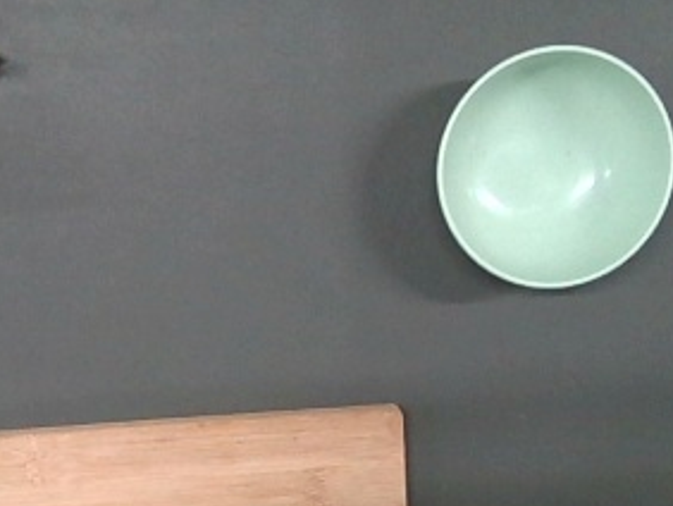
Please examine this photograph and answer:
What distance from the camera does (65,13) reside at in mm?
560

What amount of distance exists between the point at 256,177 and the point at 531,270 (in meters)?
0.17

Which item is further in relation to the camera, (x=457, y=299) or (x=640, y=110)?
(x=457, y=299)

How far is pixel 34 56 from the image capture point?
560 millimetres

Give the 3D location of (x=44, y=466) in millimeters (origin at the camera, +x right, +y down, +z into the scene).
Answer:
(-188, 137, 568)

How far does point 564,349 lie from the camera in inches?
24.23

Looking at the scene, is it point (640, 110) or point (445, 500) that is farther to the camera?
point (445, 500)

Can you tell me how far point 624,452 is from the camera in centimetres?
62.7

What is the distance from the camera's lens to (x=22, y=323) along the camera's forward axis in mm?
573

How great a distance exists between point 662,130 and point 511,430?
20.5 centimetres

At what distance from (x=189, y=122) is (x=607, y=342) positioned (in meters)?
0.30

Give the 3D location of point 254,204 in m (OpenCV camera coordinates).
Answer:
(-0.053, -0.030, 0.584)

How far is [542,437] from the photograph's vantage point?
619 millimetres

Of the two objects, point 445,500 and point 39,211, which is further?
point 445,500

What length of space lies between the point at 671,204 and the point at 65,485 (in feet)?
1.39

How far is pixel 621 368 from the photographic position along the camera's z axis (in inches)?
24.46

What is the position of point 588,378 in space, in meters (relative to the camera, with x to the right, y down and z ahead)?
(0.161, 0.083, 0.619)

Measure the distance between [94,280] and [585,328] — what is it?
0.32 m

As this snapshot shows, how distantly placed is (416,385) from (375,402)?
0.03 meters

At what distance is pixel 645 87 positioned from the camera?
0.56 meters

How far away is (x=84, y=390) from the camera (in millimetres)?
581
